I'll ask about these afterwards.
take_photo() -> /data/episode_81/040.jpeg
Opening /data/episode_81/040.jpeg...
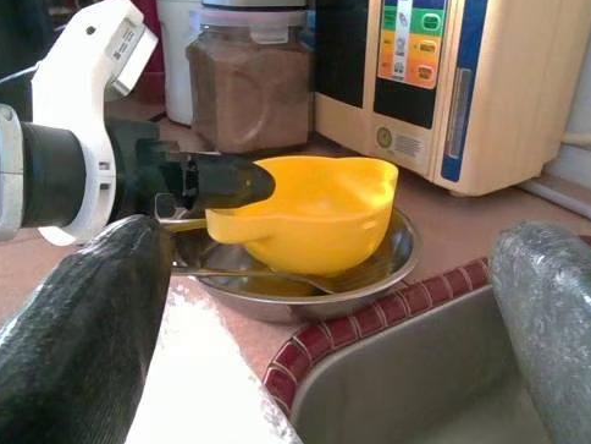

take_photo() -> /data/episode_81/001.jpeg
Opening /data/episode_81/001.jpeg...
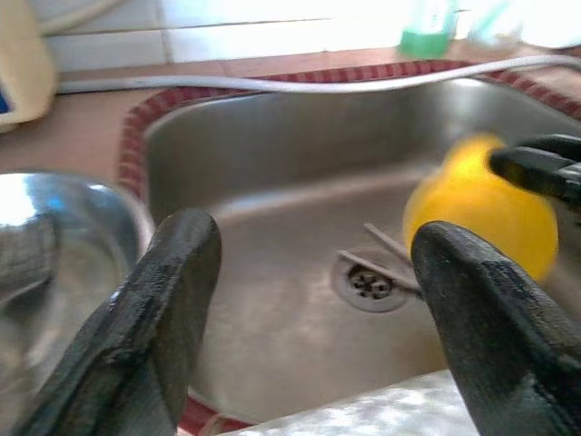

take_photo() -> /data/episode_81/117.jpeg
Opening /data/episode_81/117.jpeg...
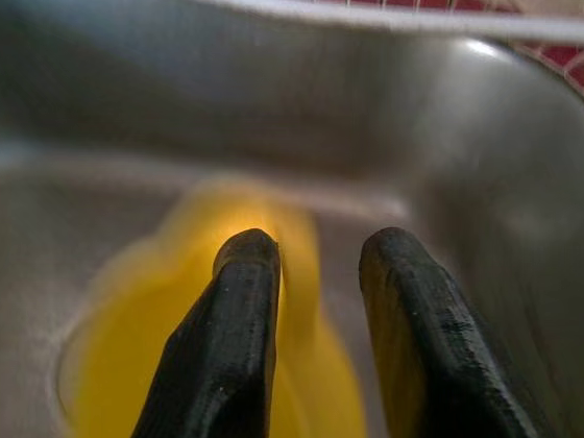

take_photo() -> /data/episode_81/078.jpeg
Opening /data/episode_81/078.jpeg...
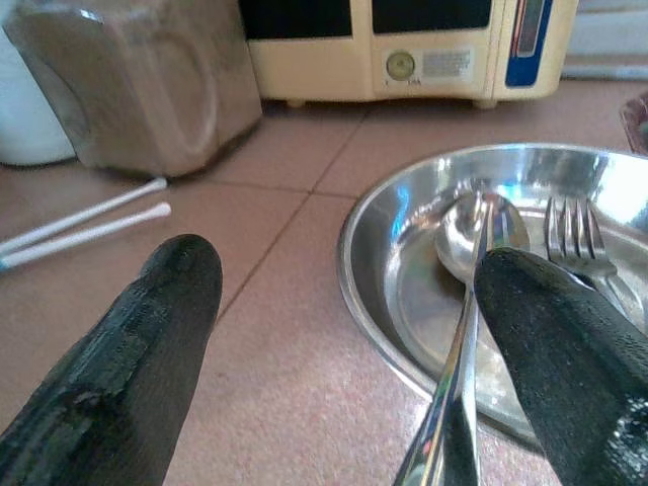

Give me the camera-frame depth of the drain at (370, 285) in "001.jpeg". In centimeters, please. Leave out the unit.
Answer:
39.4
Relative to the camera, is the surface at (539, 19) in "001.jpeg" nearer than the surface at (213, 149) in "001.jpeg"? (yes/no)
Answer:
No.
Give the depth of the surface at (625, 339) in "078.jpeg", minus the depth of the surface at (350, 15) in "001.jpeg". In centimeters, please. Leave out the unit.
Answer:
-38.9
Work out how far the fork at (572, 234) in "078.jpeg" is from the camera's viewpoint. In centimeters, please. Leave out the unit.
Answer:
19.1
